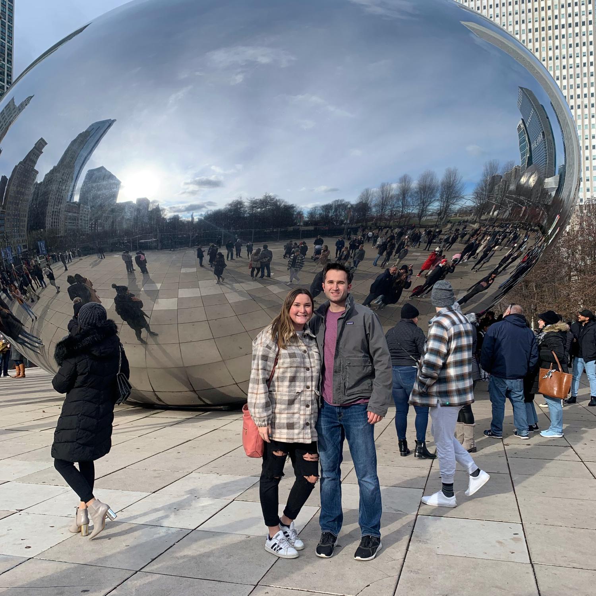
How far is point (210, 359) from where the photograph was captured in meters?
6.55

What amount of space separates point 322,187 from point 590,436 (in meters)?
4.38

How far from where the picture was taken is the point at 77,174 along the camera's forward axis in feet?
19.4

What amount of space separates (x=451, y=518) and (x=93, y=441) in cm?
252

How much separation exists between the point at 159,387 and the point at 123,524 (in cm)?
308

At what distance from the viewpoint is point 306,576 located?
334cm

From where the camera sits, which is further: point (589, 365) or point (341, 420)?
point (589, 365)

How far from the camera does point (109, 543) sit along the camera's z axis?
3844 millimetres

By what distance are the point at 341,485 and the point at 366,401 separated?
5.47 ft

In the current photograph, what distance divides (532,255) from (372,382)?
438 cm

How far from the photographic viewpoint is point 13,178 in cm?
641

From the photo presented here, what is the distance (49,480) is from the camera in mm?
5246

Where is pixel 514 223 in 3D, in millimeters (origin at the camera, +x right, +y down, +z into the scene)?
(2291, -785, 6391)

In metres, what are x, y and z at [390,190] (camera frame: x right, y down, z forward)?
(0.88, -1.02, 5.75)

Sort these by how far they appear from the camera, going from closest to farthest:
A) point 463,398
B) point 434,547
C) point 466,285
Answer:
point 434,547, point 463,398, point 466,285

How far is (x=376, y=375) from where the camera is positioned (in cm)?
362

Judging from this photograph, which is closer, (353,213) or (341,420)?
(341,420)

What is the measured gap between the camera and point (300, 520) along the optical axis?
13.8ft

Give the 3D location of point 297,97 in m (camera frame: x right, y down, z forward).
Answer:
(-0.01, -1.88, 5.67)

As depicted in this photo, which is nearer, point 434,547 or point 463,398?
point 434,547

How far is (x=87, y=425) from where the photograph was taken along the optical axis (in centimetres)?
399

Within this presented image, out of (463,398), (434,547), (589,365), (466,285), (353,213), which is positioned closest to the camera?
(434,547)

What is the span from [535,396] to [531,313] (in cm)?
2599
